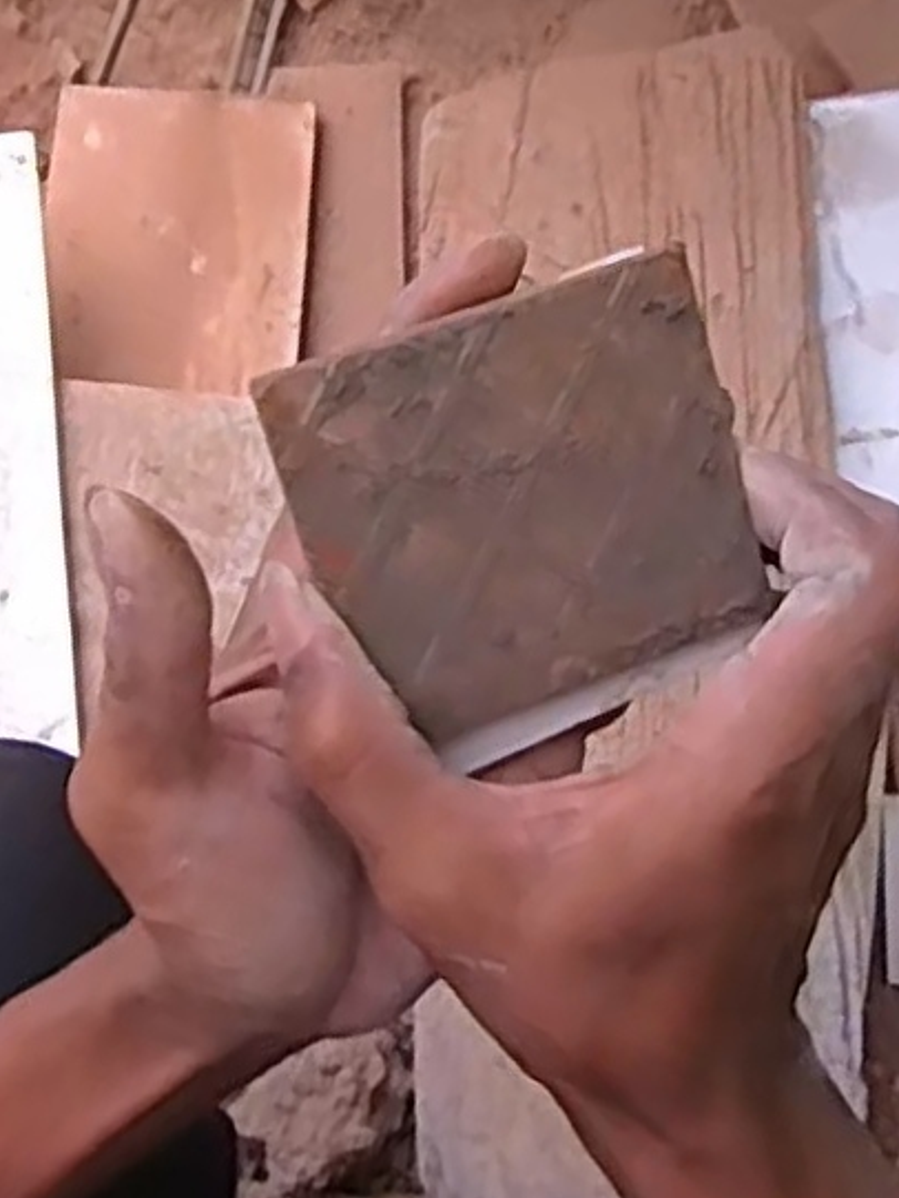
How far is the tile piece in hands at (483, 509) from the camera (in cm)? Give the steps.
Edges: (316, 585), (739, 442)
Physical span ≈ 9.0 cm
Span in pixels = √((739 − 316)² + (585 − 442)²) = 447 px
Focal length ≈ 1400 px
Distance = focal length × physical span / span in pixels = 1400 × 9.0 / 447 = 28.2 cm
